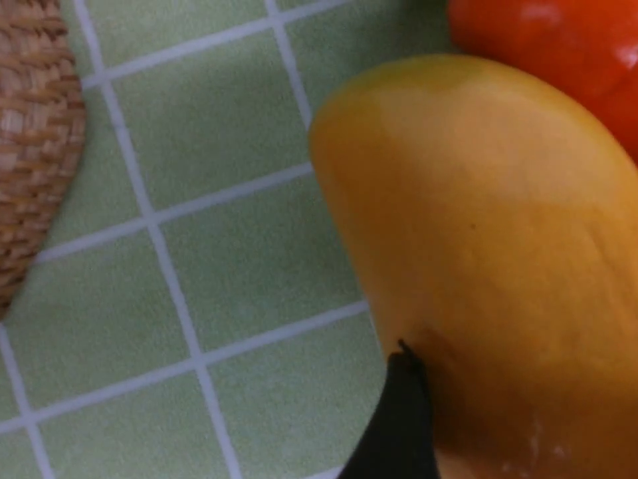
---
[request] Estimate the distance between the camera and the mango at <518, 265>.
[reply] 9 centimeters
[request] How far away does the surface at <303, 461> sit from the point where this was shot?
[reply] 16 centimeters
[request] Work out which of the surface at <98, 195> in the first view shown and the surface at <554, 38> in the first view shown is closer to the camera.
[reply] The surface at <554, 38> in the first view shown
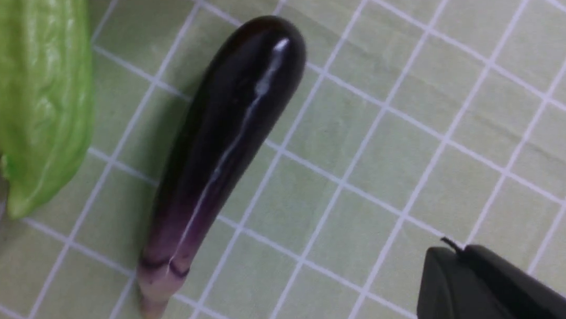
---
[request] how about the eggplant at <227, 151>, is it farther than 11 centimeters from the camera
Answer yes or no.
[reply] Yes
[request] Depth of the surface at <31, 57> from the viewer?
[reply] 21 centimeters
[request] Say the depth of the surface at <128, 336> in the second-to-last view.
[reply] 16 centimeters
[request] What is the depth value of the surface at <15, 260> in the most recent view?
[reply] 25 centimeters
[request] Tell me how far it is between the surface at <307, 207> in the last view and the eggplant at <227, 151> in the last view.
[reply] 6 centimeters
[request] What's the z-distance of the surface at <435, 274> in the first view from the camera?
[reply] 10 centimeters
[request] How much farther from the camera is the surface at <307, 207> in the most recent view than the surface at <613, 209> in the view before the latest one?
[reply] 17 centimeters
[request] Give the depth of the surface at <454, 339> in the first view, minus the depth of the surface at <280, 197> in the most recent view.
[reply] -16 centimeters
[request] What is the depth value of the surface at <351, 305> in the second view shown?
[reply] 26 centimeters
